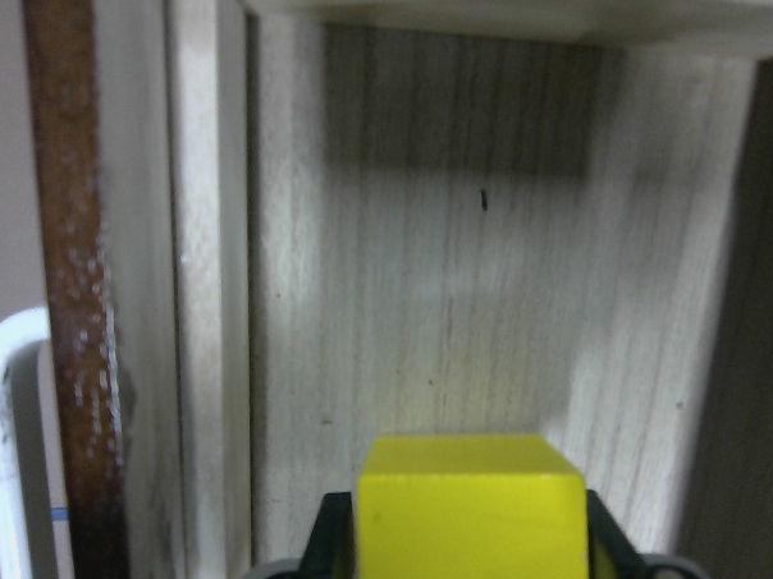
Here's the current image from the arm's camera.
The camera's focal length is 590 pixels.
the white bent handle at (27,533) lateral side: left
